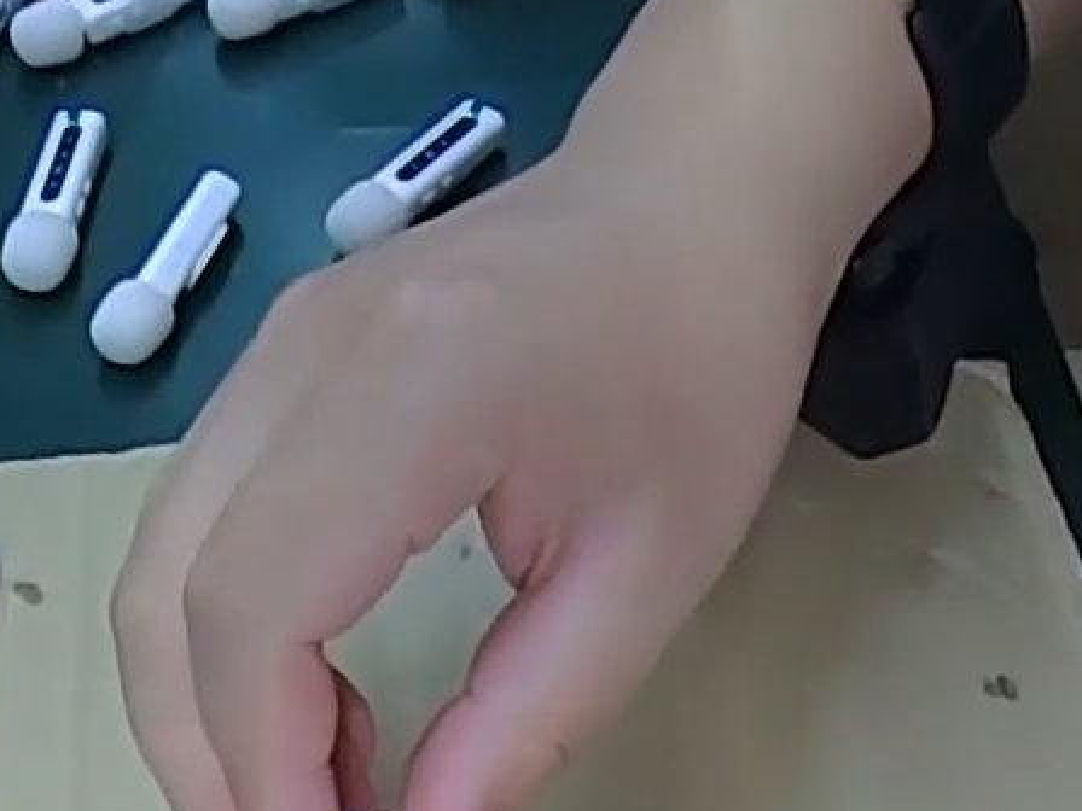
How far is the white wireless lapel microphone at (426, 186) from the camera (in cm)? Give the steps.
Edges: (331, 244), (502, 112)
Real size across the line of sight ≈ 6.3 cm
Apparent size = sqrt((502 - 331)^2 + (244 - 112)^2) = 216 px
Focal length ≈ 1550 px
Distance = focal length * real size / apparent size = 1550 * 6.3 / 216 = 45.2 cm
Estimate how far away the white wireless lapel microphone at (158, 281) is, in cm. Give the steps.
Edges: (230, 176), (105, 362)
Real size across the line of sight ≈ 6.3 cm
Apparent size = sqrt((230 - 105)^2 + (362 - 176)^2) = 224 px
Distance = focal length * real size / apparent size = 1550 * 6.3 / 224 = 43.6 cm
